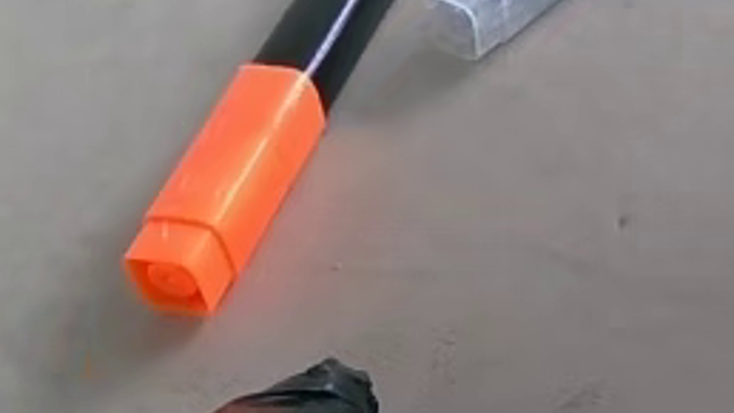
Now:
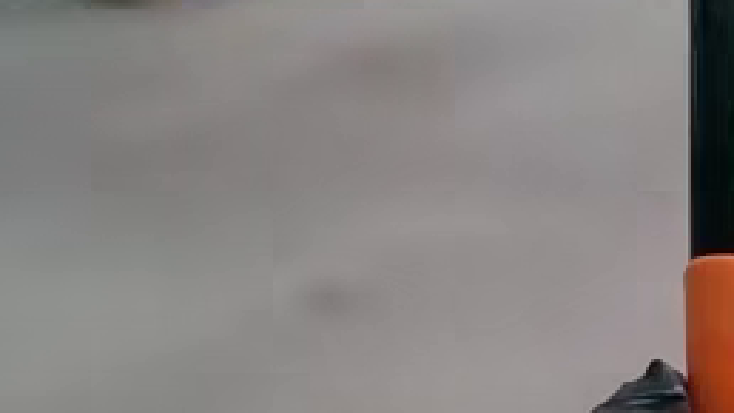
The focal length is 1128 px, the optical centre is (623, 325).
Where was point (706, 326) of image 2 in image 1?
moved
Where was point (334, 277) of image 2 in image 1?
out of view
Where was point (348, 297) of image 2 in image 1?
out of view
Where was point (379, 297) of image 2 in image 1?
out of view
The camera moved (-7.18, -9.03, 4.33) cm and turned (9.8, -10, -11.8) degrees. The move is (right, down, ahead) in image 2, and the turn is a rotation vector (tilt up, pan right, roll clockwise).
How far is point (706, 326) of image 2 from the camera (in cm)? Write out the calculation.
In image 1: it moved, so can't triangulate
Depth by eye ≈ 9.7 cm
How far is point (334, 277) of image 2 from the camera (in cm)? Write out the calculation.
In image 1: out of view, so can't triangulate
Depth by eye ≈ 21.0 cm
